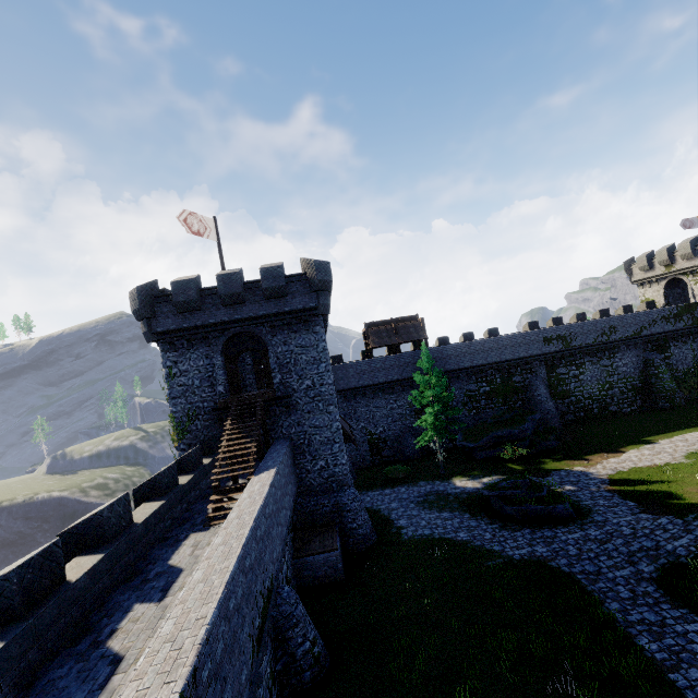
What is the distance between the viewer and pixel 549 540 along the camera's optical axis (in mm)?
17203

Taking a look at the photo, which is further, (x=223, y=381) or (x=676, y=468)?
(x=676, y=468)

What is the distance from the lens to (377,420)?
35.7 metres

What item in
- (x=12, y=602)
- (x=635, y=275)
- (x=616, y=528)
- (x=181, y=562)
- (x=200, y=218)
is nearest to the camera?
(x=12, y=602)

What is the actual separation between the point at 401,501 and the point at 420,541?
5.76m

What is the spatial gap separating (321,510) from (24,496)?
286ft

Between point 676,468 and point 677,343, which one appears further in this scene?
point 677,343

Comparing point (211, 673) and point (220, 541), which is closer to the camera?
point (211, 673)

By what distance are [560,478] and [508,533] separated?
829 cm

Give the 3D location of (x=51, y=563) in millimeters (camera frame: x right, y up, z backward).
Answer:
(-6946, -5008, -8156)

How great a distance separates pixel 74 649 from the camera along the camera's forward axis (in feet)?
24.8

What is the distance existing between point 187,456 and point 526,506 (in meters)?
18.3

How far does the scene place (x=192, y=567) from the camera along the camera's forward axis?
1008 centimetres

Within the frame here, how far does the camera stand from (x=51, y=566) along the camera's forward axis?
8.14 meters

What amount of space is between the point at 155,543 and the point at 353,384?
24.4 metres

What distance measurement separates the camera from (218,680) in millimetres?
6094

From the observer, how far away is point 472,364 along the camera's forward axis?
118ft

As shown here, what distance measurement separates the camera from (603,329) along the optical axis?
3712cm

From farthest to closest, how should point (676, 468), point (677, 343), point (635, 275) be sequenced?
point (635, 275), point (677, 343), point (676, 468)

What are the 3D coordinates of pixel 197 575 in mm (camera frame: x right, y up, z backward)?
(-3354, -5025, -7750)

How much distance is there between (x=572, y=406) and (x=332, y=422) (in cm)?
2945

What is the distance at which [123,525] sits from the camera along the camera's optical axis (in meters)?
11.0

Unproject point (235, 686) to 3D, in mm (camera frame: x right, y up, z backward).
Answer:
(-2199, -6513, -6734)
